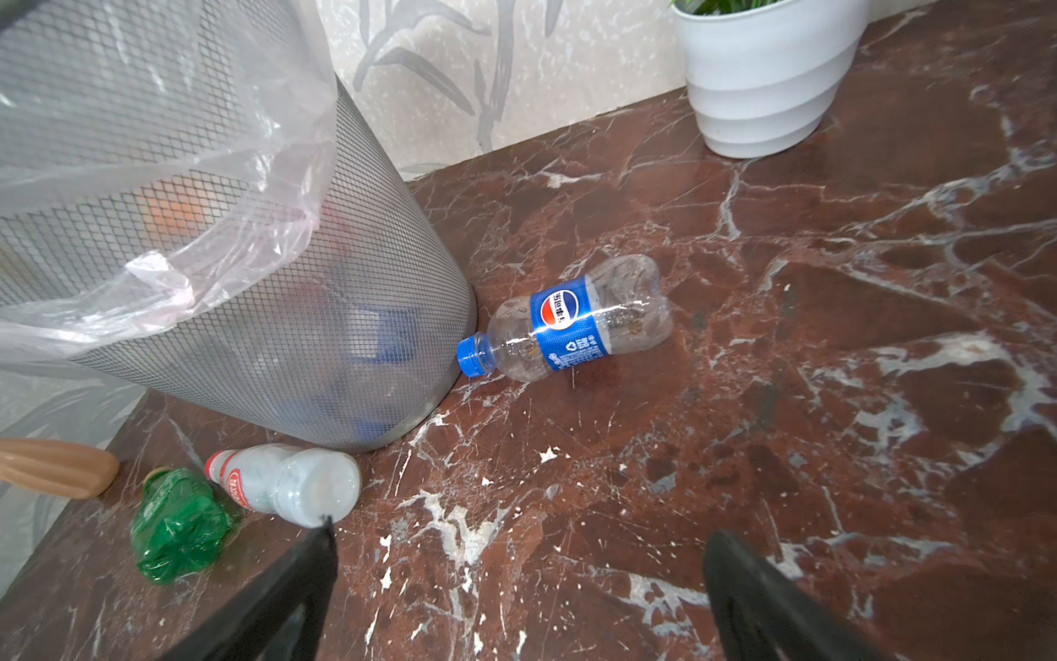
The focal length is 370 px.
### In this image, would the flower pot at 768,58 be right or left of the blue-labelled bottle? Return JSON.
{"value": "right"}

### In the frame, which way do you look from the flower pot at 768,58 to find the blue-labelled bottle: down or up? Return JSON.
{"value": "down"}

